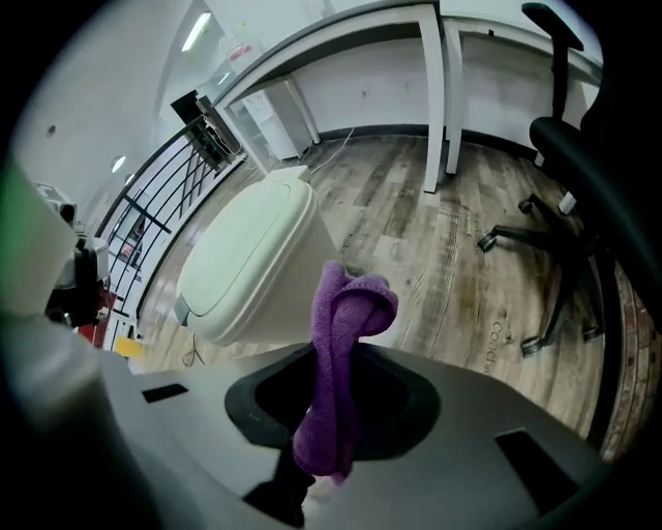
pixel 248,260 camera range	0.162 m
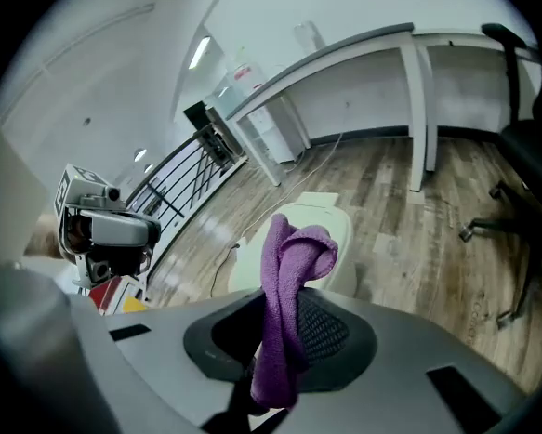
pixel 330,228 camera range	0.238 m
